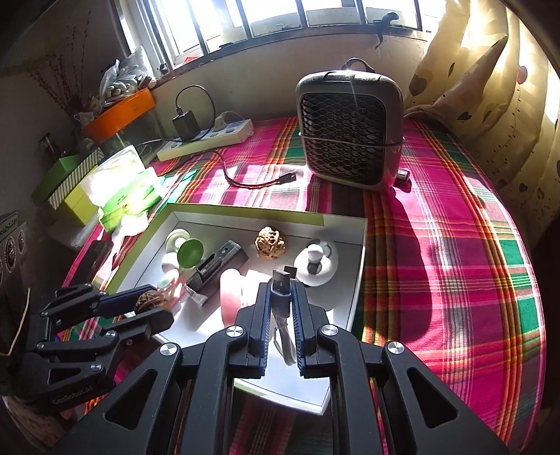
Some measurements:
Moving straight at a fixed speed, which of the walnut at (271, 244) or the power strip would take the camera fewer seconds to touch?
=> the walnut
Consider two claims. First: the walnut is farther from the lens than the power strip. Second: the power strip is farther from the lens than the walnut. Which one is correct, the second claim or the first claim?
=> the second claim
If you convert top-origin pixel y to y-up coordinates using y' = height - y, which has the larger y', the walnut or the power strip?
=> the power strip
